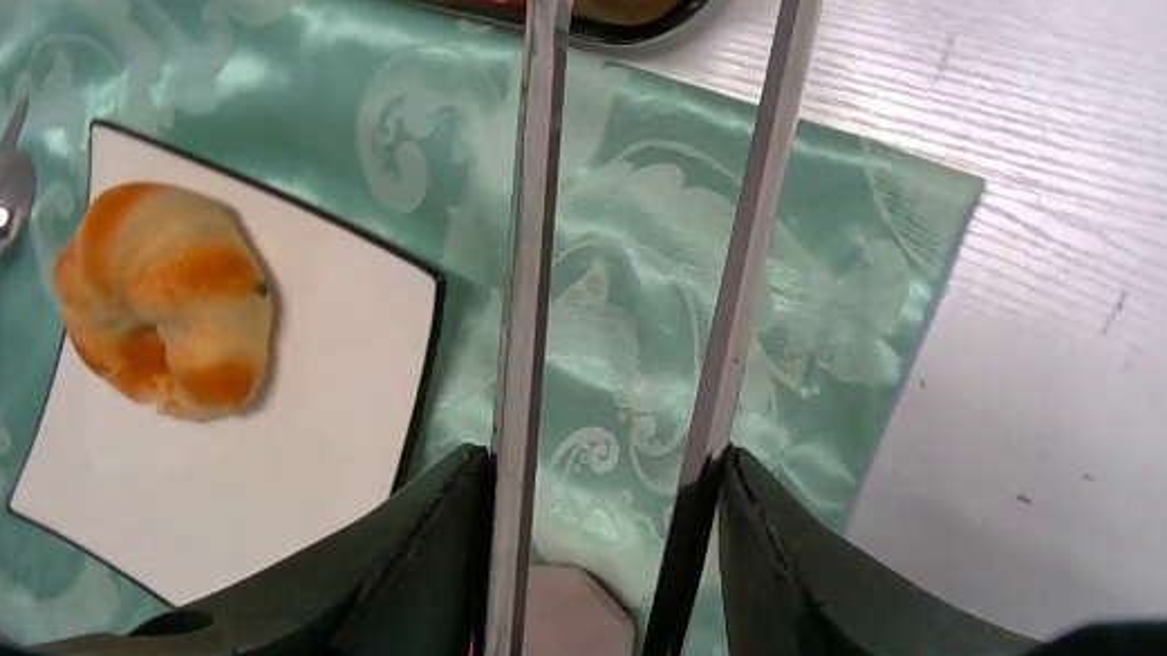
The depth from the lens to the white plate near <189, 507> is 426 mm.
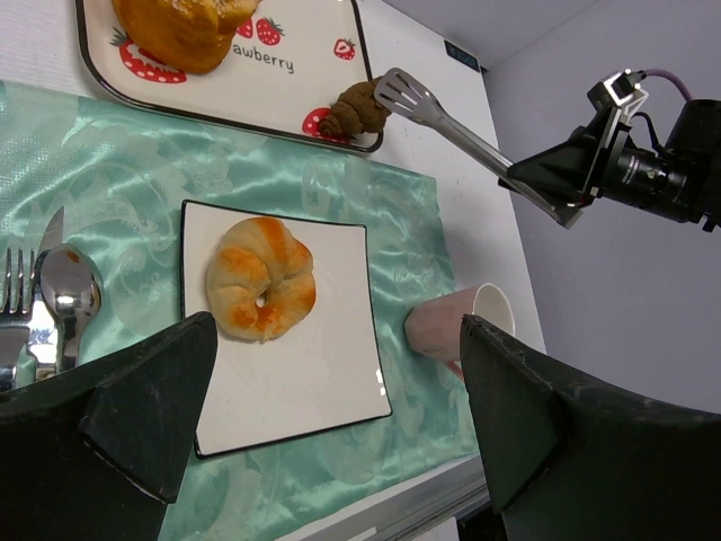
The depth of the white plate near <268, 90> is 494 mm.
